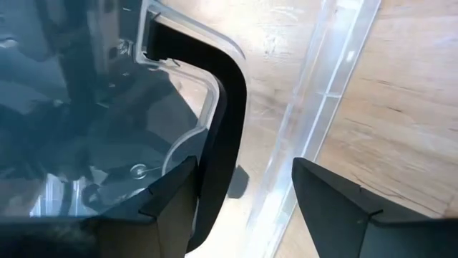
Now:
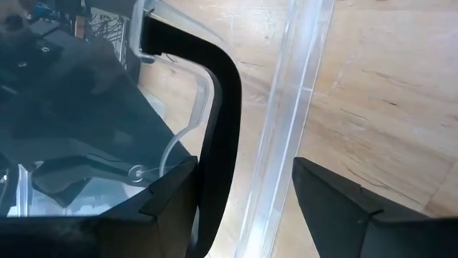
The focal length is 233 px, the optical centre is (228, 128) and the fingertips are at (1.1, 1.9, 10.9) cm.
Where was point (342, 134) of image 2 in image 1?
[349, 143]
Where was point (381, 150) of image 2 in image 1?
[390, 158]
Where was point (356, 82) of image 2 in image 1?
[359, 91]
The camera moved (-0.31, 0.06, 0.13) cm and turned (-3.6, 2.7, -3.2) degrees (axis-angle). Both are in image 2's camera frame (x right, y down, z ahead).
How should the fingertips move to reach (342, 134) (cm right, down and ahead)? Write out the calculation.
Match in image 1: (349, 143)
Lens distortion: small
With the camera's turn undone = (349, 143) rotated by (3.6, -2.7, 3.2) degrees = (334, 134)
Disparity in x = 334 − 342 = -8 px, too small to triangulate
Estimated depth ≈ 11.0 cm
Right of the camera = (x − centre x) × depth / focal length = (342 − 228) × 11.0 / 233 = 5.4 cm
Down from the camera = (y − centre y) × depth / focal length = (134 − 128) × 11.0 / 233 = 0.3 cm
From the fingertips = (right, down, depth) − fingertips = (5.4, 0.3, 11.0) − (1.1, 1.9, 10.9) = (4.3, -1.6, 0.1) cm
Between the fingers? maybe
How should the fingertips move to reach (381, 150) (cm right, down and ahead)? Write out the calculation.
Match in image 1: (390, 158)
Lens distortion: small
With the camera's turn undone = (390, 158) rotated by (3.6, -2.7, 3.2) degrees = (372, 151)
Disparity in x = 372 − 381 = -9 px, too small to triangulate
Estimated depth ≈ 9.6 cm
Right of the camera = (x − centre x) × depth / focal length = (381 − 228) × 9.6 / 233 = 6.3 cm
Down from the camera = (y − centre y) × depth / focal length = (150 − 128) × 9.6 / 233 = 0.9 cm
From the fingertips = (right, down, depth) − fingertips = (6.3, 0.9, 9.6) − (1.1, 1.9, 10.9) = (5.2, -1.0, -1.3) cm
Between the fingers? no
